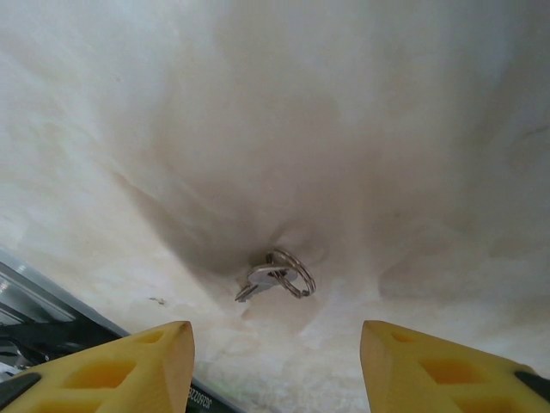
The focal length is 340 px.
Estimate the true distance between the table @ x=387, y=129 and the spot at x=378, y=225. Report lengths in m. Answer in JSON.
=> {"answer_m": 0.027}
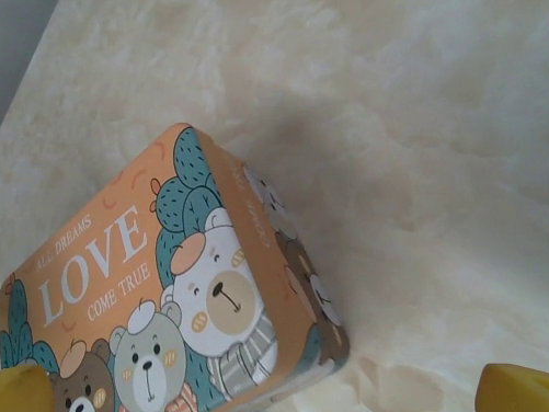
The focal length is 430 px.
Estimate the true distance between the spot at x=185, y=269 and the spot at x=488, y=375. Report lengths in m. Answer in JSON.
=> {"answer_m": 0.123}
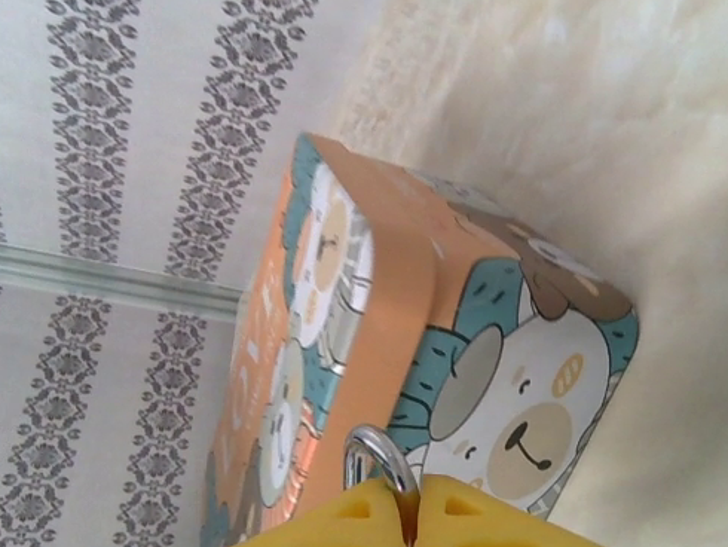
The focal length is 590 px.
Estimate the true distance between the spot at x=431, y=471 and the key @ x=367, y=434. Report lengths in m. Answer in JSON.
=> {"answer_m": 0.051}
